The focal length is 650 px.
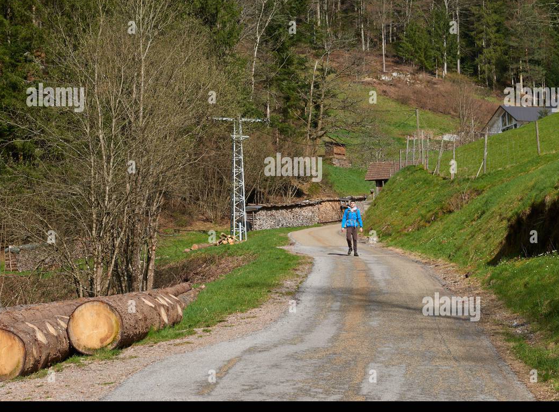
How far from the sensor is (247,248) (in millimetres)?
33031

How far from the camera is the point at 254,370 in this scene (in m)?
10.0

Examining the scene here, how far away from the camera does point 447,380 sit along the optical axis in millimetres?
9138

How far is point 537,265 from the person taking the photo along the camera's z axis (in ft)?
53.4

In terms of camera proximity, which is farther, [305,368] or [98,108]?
[98,108]

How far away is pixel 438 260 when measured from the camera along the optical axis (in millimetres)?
24148

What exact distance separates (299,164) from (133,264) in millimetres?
39600

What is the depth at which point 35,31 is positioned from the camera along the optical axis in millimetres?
38511

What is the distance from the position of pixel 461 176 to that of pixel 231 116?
1232 centimetres

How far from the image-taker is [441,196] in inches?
1279

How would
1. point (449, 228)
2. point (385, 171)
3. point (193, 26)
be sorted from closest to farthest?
point (449, 228) < point (193, 26) < point (385, 171)

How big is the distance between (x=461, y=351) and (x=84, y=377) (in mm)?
6267

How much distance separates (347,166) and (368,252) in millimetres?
45657

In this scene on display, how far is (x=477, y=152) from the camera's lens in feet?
134

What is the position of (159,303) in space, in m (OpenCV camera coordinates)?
(-2.72, 2.23, 14.95)

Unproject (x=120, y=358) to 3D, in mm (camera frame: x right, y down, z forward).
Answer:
(-2881, 2751, 11921)

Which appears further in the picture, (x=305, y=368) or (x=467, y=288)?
(x=467, y=288)

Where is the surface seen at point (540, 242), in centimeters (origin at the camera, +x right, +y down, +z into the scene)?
(730, 101, 1808)

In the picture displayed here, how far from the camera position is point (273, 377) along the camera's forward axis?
9.46 m

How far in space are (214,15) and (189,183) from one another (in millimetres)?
24612

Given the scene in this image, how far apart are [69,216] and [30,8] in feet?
82.2
